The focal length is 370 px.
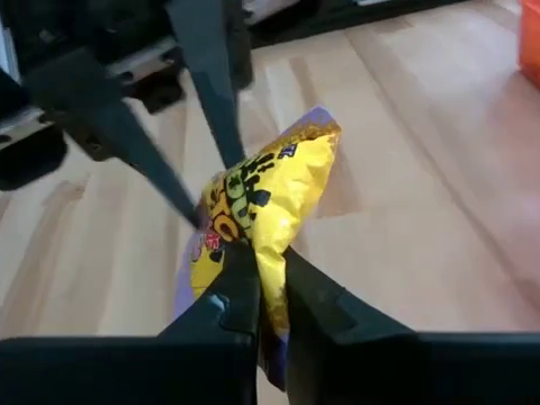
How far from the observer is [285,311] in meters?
0.087

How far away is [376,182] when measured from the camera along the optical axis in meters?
0.265

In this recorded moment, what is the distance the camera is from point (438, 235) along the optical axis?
0.228 meters

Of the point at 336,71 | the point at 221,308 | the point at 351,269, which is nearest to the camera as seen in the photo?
the point at 221,308

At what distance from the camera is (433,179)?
26.0 cm

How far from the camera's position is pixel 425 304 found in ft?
0.654

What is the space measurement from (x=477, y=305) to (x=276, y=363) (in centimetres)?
14.7

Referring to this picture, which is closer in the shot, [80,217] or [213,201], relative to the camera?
[213,201]

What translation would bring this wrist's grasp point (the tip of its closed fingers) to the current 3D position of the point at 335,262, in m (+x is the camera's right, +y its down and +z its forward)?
(0.039, 0.018, 0.114)

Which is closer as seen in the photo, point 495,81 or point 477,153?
point 477,153

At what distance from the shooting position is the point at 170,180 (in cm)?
12.7

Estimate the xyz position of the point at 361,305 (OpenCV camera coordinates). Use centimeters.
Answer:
(1.7, 2.0, 7.2)

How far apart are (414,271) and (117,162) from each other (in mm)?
261

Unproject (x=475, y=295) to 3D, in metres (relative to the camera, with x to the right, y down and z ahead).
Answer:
(0.106, 0.048, 0.200)

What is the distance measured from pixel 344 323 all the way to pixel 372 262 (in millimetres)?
164

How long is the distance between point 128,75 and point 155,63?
1.3 centimetres

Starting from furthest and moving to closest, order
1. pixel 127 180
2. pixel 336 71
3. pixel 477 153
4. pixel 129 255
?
pixel 336 71, pixel 127 180, pixel 477 153, pixel 129 255

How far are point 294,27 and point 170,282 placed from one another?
0.167 metres

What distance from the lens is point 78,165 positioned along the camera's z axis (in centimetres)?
33.4

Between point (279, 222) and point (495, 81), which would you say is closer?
point (279, 222)

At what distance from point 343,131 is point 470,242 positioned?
13.3 centimetres

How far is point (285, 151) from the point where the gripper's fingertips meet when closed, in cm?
3.3

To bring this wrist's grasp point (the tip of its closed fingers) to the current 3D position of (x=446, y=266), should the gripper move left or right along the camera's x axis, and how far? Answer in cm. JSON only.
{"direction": "right", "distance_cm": 9.8}

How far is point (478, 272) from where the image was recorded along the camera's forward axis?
0.684ft

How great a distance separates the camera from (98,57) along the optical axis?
0.483 ft

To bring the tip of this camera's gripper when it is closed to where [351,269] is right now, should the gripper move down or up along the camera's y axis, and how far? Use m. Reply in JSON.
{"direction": "down", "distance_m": 0.022}

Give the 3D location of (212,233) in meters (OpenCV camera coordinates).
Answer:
(-0.018, 0.010, 0.112)
